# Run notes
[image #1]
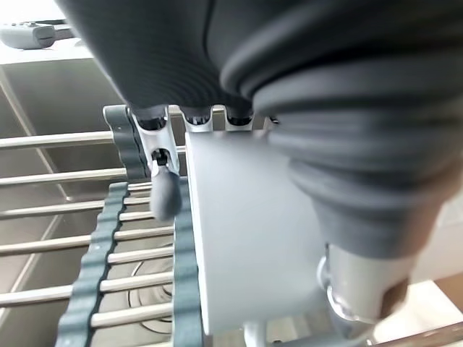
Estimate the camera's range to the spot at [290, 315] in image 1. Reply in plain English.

The z-distance from the camera to the spot at [290, 315] in image 1 is 83 millimeters.

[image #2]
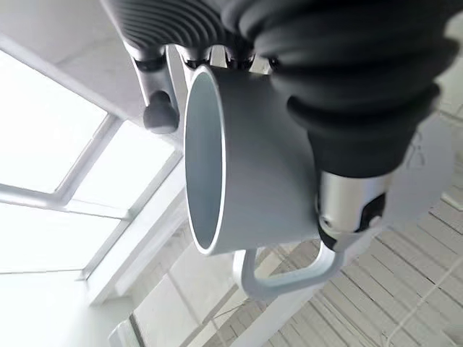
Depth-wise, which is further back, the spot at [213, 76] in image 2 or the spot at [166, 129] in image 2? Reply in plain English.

Of the pair the spot at [213, 76] in image 2 and the spot at [166, 129] in image 2, the one farther out is the spot at [166, 129] in image 2.

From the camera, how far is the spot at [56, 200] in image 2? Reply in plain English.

The range from the camera to the spot at [56, 200] in image 2 is 2504 millimeters.

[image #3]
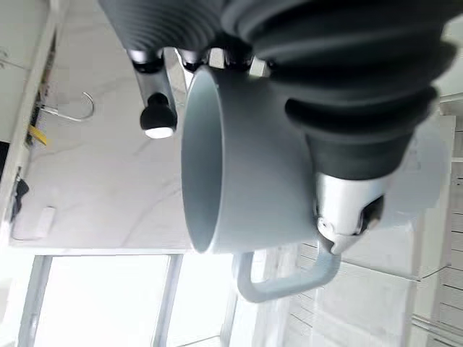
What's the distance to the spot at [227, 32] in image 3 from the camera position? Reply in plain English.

Relative to the camera, the spot at [227, 32] in image 3 sits at a depth of 67 millimeters.

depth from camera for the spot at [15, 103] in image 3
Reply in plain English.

The depth of the spot at [15, 103] in image 3 is 1117 millimeters.

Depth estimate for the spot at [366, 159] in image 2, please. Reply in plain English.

Seen from the camera, the spot at [366, 159] in image 2 lies at a depth of 61 millimeters.

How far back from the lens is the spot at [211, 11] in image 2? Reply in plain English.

Relative to the camera, the spot at [211, 11] in image 2 sits at a depth of 63 millimeters.

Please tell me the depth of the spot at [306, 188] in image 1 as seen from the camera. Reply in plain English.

The estimated depth of the spot at [306, 188] in image 1 from the camera is 69 millimeters.

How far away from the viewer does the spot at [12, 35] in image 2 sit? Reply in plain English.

The z-distance from the camera to the spot at [12, 35] in image 2 is 1390 millimeters.

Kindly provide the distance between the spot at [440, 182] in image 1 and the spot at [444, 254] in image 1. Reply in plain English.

The segment joining the spot at [440, 182] in image 1 and the spot at [444, 254] in image 1 has a length of 58 millimeters.

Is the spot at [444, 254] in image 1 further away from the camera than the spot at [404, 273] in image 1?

yes

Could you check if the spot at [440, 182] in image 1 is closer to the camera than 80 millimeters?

yes

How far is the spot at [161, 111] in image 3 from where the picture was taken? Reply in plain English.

In camera coordinates, the spot at [161, 111] in image 3 has a depth of 118 millimeters.

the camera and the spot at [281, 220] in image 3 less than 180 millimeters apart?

yes

